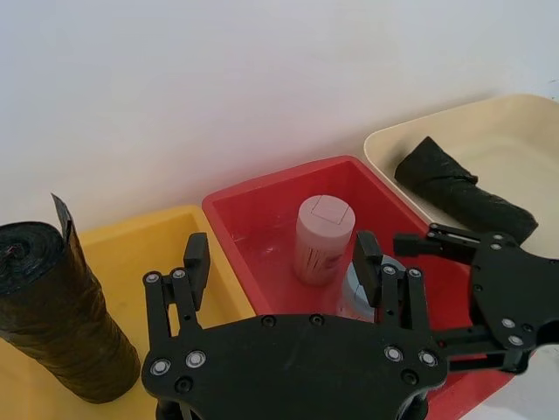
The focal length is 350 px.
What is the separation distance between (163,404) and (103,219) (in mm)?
239

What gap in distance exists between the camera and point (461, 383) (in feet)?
0.78

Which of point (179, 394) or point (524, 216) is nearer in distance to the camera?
point (179, 394)

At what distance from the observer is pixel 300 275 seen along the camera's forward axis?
35.1cm

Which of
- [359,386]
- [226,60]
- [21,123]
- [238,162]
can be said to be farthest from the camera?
[238,162]

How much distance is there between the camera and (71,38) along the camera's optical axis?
21.6 cm

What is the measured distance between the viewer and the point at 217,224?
0.32 m

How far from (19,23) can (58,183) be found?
111 millimetres

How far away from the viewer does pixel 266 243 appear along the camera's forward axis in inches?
15.29

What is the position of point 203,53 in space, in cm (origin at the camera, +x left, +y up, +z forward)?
(5.9, 12.5, 27.1)

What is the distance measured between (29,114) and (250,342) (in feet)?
0.73

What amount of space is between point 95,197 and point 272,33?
20.5 cm

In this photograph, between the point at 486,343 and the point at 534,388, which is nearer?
the point at 486,343

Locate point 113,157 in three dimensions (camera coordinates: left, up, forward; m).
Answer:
(0.134, 0.043, 0.277)

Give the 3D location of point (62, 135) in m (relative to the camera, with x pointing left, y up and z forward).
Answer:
(0.156, 0.055, 0.246)

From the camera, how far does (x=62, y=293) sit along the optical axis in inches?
6.41

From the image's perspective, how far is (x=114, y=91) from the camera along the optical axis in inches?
9.83

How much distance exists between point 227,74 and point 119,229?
0.16 metres

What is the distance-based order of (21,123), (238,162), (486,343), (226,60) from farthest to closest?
(238,162), (226,60), (21,123), (486,343)

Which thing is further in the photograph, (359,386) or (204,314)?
(204,314)

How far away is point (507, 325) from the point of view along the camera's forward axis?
0.534 ft

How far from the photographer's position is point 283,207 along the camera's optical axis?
1.283ft

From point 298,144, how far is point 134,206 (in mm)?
189
